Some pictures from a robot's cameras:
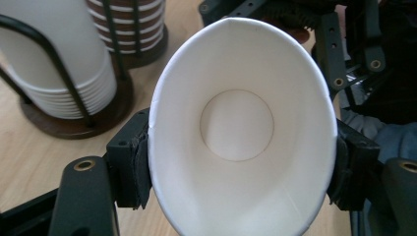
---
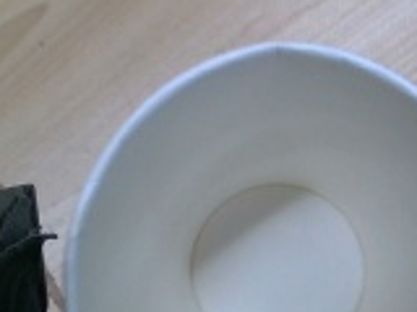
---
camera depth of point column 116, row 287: 10.5 cm.
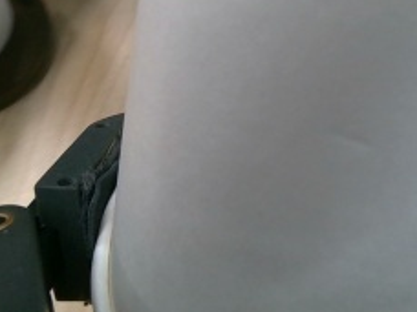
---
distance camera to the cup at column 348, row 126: 4.8 cm.
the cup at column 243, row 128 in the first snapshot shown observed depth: 13.3 cm.
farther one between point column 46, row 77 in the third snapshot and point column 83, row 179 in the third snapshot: Point column 46, row 77 in the third snapshot.
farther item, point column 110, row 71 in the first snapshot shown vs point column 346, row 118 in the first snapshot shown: Point column 346, row 118 in the first snapshot shown.
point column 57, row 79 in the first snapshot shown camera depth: 16.0 cm.
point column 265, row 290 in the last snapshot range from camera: 6.1 cm.
